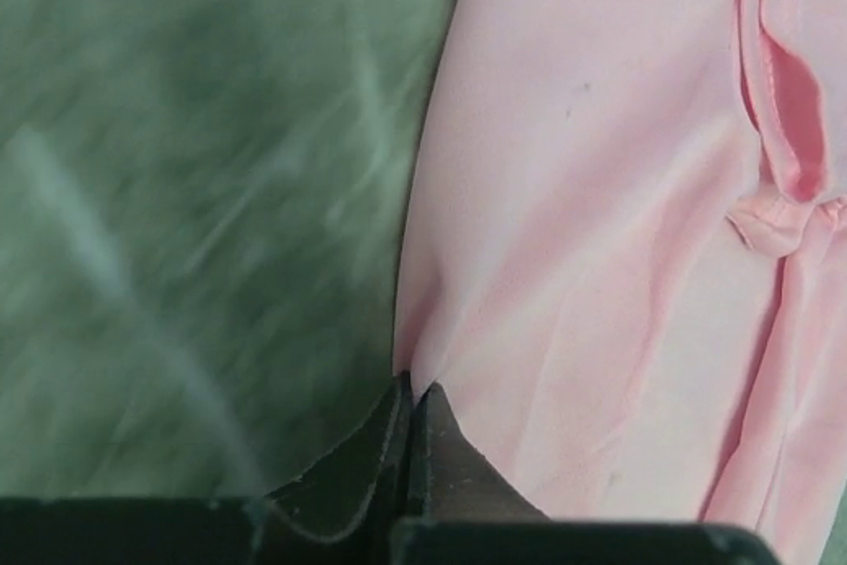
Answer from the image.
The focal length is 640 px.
How far must the fingertips go to be at the pink shirt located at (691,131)? Roughly is fine.

roughly 0.11 meters

